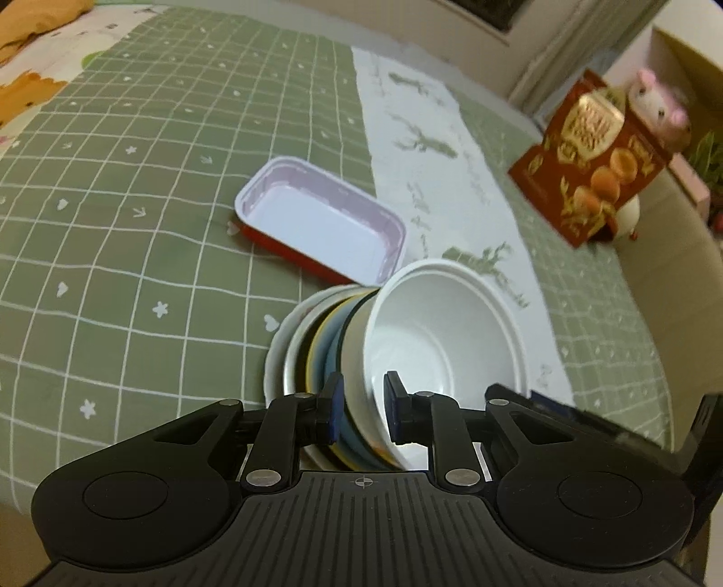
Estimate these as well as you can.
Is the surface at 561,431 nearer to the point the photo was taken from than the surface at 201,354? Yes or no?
yes
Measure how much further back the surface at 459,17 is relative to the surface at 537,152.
Just about 80.0 centimetres.
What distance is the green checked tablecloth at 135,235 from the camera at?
Maybe 26.0 centimetres.
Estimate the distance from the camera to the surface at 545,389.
39.6 centimetres.
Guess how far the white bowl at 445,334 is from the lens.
Somewhere near 23.7 centimetres.
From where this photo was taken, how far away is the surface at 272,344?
26.6 centimetres, roughly.
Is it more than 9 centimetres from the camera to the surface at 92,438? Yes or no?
yes
